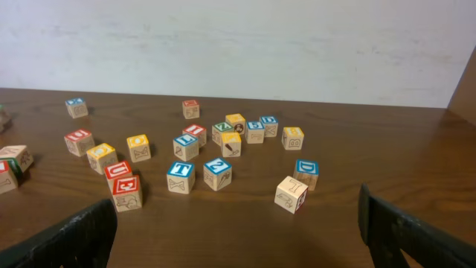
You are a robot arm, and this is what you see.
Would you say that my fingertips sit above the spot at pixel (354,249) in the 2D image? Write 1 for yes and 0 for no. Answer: 1
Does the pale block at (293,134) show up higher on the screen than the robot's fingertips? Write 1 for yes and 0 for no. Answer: 1
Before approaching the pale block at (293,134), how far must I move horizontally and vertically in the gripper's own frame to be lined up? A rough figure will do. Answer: right: 10 centimetres / down: 11 centimetres
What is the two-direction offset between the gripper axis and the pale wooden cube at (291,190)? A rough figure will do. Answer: right: 7 centimetres / down: 12 centimetres
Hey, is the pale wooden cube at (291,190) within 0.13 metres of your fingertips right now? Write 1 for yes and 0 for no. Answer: 0
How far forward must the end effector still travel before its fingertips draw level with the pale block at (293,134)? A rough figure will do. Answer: ~32 centimetres
